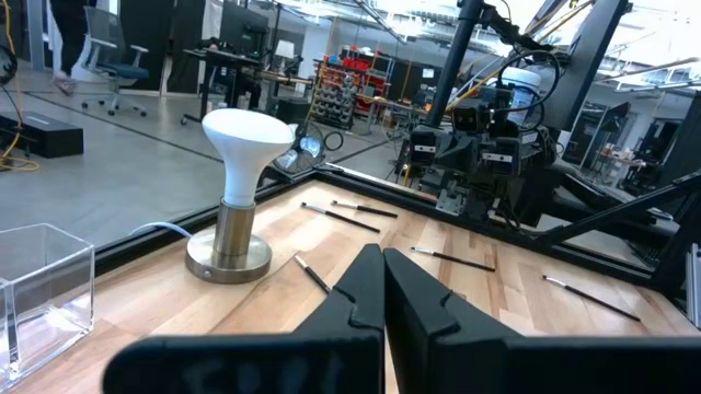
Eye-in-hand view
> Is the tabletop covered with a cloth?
No, it's bare wood.
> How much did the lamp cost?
The photo doesn't show what the lamp cost, so I can't tell.
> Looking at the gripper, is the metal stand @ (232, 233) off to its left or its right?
left
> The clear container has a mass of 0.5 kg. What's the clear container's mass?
The clear container's mass is 0.5 kg.
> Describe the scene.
A black gripper reaches over a wooden tabletop where a white bulb on a metal base stands among several thin, dark-handled brushes. A clear container sits at the left, and another robot arm is mounted beyond the table's black frame. Behind it is a workshop with a desk, an office chair and shelves with red items.
